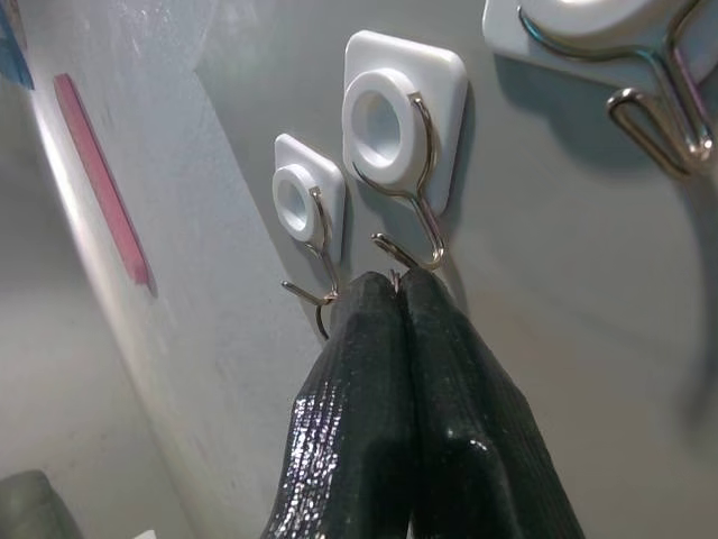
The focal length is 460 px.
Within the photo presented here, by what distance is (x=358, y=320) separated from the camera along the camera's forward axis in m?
0.073

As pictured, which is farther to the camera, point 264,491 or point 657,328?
point 264,491

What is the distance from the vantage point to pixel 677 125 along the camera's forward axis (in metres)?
0.064

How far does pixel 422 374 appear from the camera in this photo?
0.215 ft

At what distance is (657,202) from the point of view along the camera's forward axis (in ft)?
0.243

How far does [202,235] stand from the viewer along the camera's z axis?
0.293 metres

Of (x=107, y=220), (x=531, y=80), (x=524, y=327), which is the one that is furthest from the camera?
(x=107, y=220)

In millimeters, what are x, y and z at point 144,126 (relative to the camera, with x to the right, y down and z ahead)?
(-151, -97, 318)

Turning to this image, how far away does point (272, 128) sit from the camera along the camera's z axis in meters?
0.169

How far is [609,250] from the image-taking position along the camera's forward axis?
3.30 inches

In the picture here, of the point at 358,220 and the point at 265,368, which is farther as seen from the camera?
the point at 265,368

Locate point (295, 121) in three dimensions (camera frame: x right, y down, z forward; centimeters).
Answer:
(-2.2, -4.9, 15.5)

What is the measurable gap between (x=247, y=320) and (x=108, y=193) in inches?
12.56

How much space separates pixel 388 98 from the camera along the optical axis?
0.104 meters

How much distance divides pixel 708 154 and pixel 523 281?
4.5cm

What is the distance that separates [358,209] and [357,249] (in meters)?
0.015

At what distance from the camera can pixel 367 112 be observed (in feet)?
0.375

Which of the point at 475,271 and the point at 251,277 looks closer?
the point at 475,271

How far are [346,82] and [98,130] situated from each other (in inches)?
17.43

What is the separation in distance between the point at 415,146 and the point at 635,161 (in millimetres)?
45

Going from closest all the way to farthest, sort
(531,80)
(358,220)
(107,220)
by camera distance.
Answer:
(531,80) < (358,220) < (107,220)

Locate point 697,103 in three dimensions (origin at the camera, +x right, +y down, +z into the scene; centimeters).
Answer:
(4.6, -2.2, 6.2)

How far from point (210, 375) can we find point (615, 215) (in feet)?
1.309
